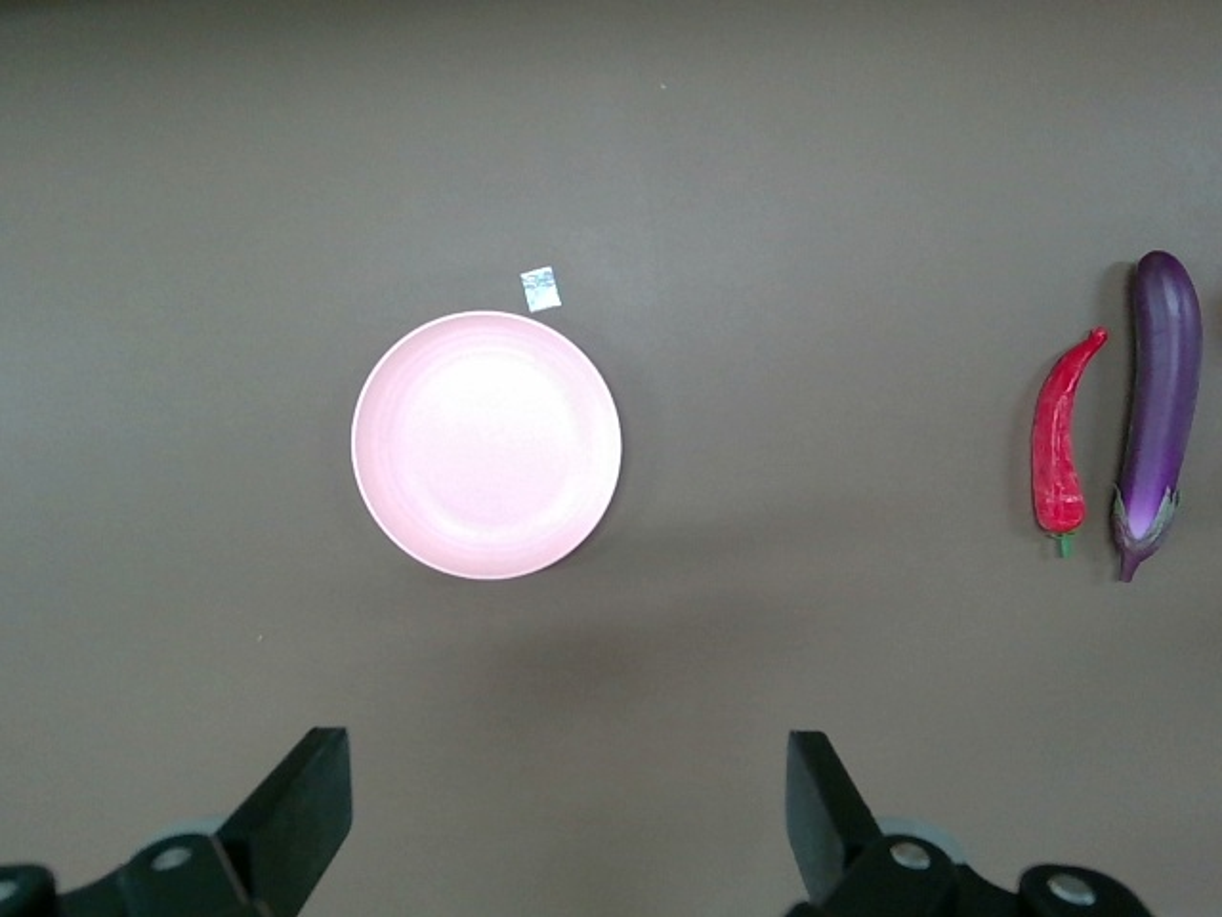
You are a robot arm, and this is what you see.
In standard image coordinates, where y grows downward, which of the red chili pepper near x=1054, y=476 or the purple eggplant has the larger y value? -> the red chili pepper
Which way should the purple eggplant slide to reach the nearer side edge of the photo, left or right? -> right
